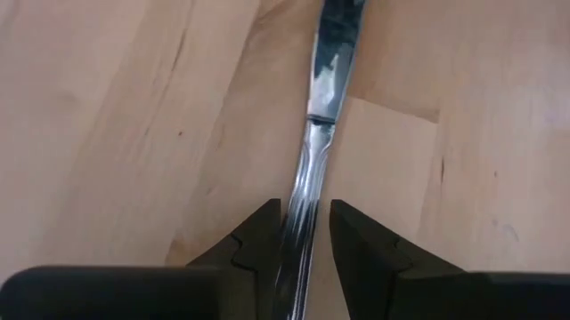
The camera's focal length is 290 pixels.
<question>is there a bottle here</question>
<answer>no</answer>
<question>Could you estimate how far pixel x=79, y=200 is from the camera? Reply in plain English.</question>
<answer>10.8cm.</answer>
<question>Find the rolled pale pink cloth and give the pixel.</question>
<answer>I can't find the rolled pale pink cloth in this picture.</answer>
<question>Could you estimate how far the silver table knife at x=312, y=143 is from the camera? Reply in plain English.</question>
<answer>Somewhere near 11.6cm.</answer>
